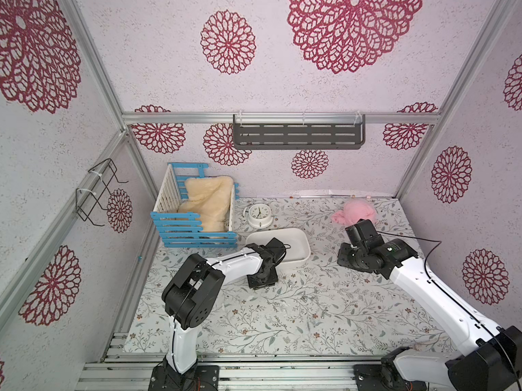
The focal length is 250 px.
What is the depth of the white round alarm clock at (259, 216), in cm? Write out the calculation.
Edge pixels: (247, 220), (271, 211)
Real span ≈ 11.2 cm
Apparent span = √((271 − 247)² + (220 − 211)²) = 26 px
Depth = focal length × real span ÷ apparent span = 250 × 11.2 ÷ 26 = 107.7 cm
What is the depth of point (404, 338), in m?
0.83
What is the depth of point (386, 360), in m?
0.67
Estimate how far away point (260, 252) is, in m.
0.69
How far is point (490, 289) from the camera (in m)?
0.77
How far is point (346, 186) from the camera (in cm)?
126.7
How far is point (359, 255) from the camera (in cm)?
63.7
